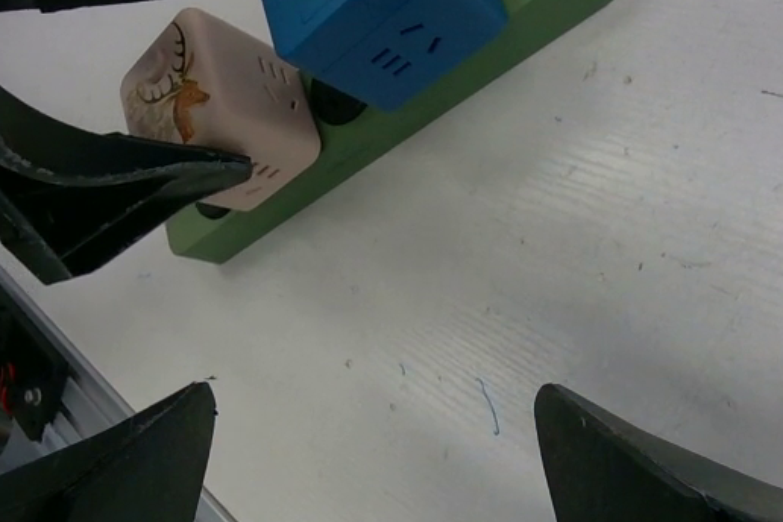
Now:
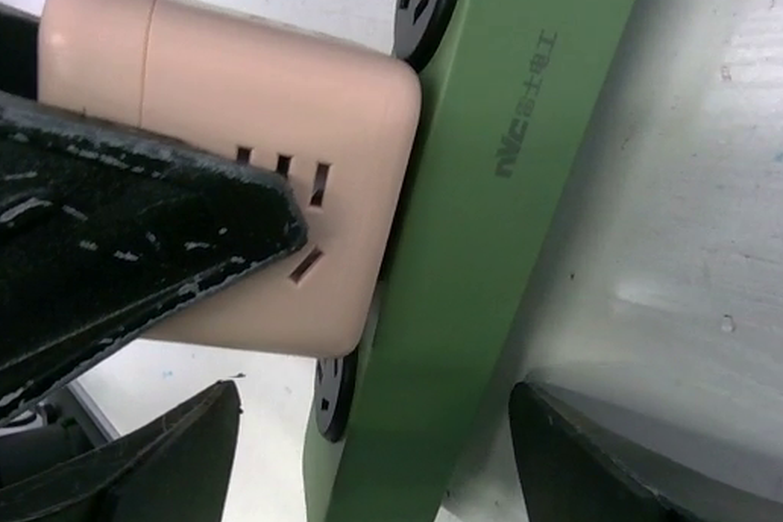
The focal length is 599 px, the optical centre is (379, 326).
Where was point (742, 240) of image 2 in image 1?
[617, 236]
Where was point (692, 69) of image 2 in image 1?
[611, 144]
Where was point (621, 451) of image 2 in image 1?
on the gripper
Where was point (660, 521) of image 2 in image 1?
on the gripper
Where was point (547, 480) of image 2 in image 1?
on the gripper
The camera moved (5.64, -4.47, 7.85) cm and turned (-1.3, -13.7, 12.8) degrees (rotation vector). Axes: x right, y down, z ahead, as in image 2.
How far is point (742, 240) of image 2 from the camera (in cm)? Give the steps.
Same point in image 1: (617, 236)
Lens distortion: small
Without the rotation = (617, 236) rotated by (1.3, 13.7, -12.8) degrees = (772, 134)
Parallax in y = 134 - 240 = -106 px
Pixels from centre = 134 - 326 = -192 px
Depth = (focal length * move down - pixels from centre * move ahead) / parallax = (599 * (-4.47) - (-192) * 7.85) / (-106) = (-2677.53 - (-1507.2)) / (-106) = -1170.33 / (-106) = 11.0 cm
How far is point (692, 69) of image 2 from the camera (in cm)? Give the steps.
Same point in image 1: (611, 144)
Lens distortion: small
Without the rotation = (611, 144) rotated by (1.3, 13.7, -12.8) degrees = (741, 34)
Parallax in x = 741 - 692 = 49 px
Pixels from centre = 741 - 379 = 362 px
Depth = (focal length * move right - pixels from centre * move ahead) / parallax = (599 * 5.64 - 362 * 7.85) / 49 = (3378.36 - 2841.7) / 49 = 536.66 / 49 = 11.0 cm
